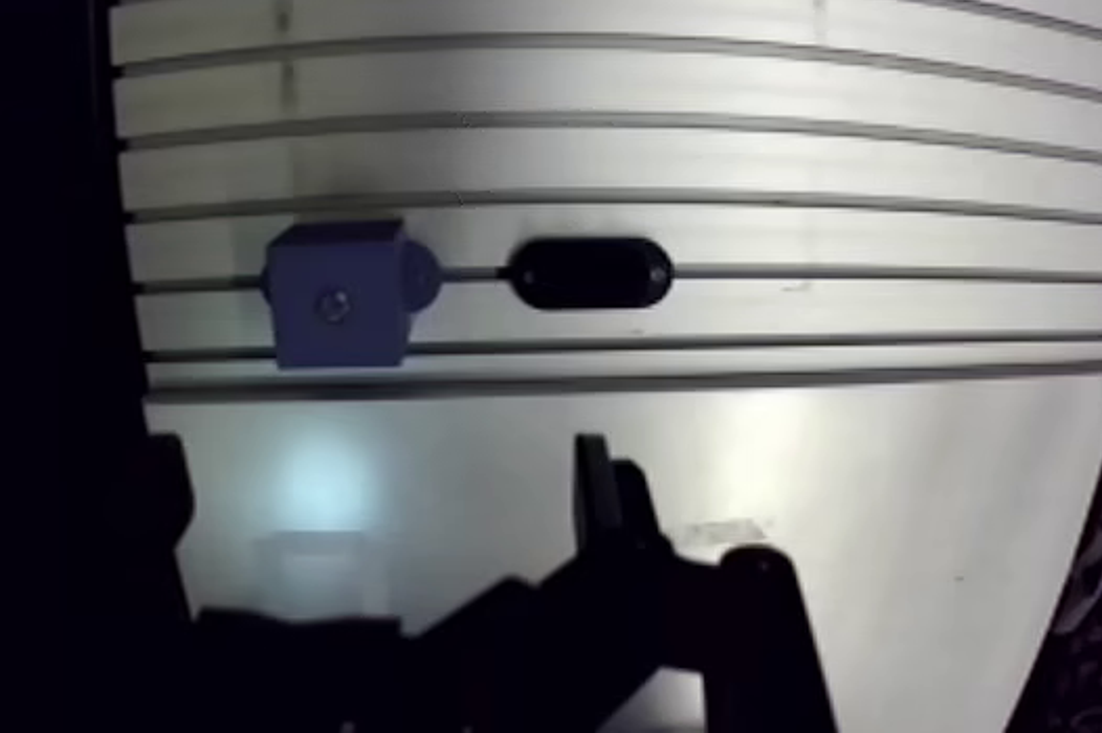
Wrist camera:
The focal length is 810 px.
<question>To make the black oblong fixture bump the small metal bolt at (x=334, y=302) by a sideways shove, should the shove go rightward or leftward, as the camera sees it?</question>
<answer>leftward</answer>
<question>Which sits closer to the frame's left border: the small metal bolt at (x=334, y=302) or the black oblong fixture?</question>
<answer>the small metal bolt</answer>
